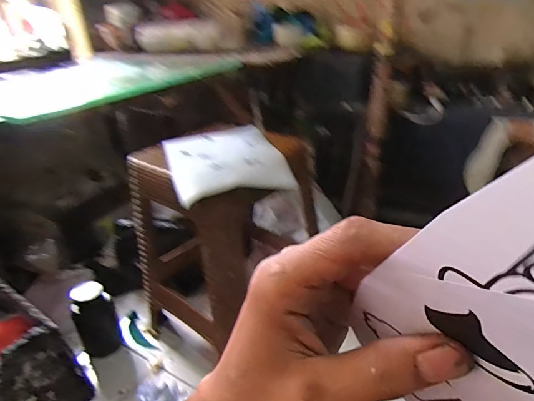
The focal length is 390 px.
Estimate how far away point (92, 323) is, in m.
0.907
